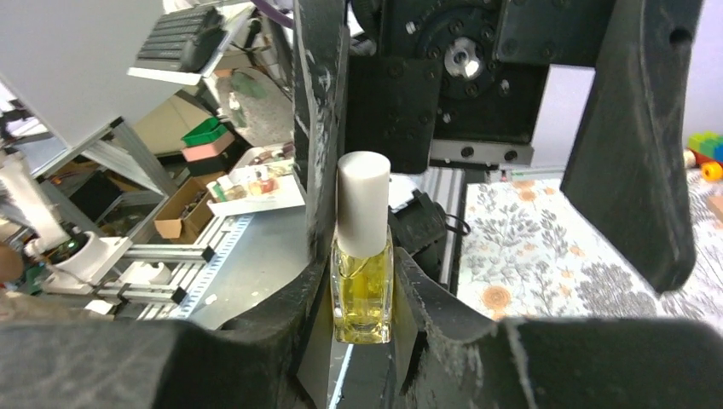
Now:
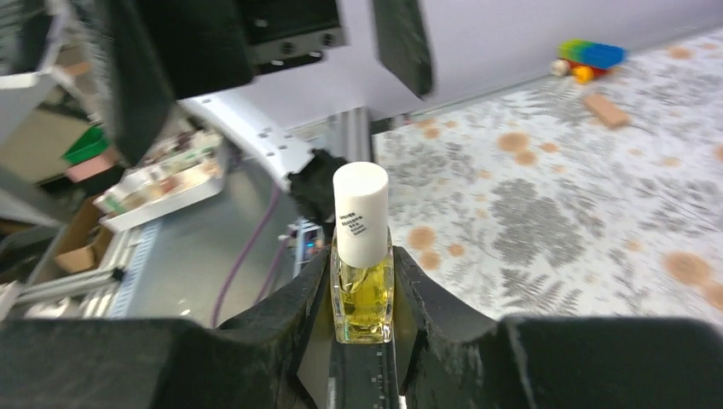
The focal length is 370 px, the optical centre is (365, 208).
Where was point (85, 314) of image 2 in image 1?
[173, 282]
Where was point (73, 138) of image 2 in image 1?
[195, 124]
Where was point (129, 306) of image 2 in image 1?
[209, 285]
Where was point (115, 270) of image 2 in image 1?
[206, 249]
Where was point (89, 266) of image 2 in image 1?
[177, 237]
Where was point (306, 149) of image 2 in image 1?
[410, 188]
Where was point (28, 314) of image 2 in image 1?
[131, 267]
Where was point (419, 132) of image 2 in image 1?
[515, 192]
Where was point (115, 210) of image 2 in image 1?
[219, 197]
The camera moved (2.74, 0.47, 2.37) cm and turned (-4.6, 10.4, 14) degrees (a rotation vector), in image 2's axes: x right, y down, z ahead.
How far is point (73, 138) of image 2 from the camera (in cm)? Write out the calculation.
In image 1: (195, 124)
Lens distortion: small
Without the rotation = (195, 124) rotated by (4.6, -10.4, -14) degrees = (79, 140)
Parallax in x = 79 - 73 = 6 px, too small to triangulate
Depth by eye: about 233.9 cm
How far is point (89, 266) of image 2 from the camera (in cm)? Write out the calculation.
In image 1: (177, 237)
Lens distortion: small
Without the rotation = (177, 237) rotated by (4.6, -10.4, -14) degrees = (97, 267)
Parallax in x = 97 - 89 = 8 px, too small to triangulate
Depth by eye: about 184.1 cm
